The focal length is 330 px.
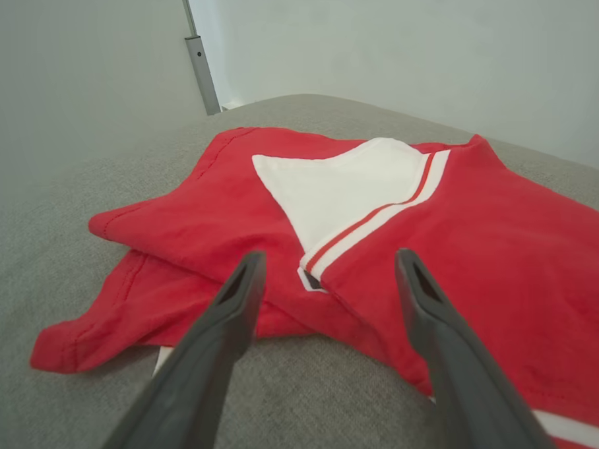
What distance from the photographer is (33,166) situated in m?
0.84

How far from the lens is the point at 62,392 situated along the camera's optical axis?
0.15m

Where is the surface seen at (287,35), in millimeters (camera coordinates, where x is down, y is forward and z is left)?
(-407, 703, 25)

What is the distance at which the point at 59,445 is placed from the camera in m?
0.14

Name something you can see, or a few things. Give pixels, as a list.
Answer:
- garment [513, 266]

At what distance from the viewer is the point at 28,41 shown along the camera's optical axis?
2.422 ft

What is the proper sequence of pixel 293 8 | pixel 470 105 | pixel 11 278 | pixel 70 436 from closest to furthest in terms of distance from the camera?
pixel 70 436 → pixel 11 278 → pixel 470 105 → pixel 293 8

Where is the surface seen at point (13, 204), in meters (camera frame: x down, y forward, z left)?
(-0.016, 0.280, 0.229)

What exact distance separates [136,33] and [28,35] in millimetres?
225

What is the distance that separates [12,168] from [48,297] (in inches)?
32.95

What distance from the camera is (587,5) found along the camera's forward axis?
0.31 meters

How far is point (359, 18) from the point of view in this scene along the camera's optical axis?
1.789ft

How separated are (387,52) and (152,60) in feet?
2.22

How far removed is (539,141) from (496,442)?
0.48 metres

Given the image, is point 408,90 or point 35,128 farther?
point 35,128

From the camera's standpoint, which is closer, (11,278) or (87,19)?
(11,278)

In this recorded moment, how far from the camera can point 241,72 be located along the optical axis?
2.976ft

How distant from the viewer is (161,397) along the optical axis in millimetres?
65
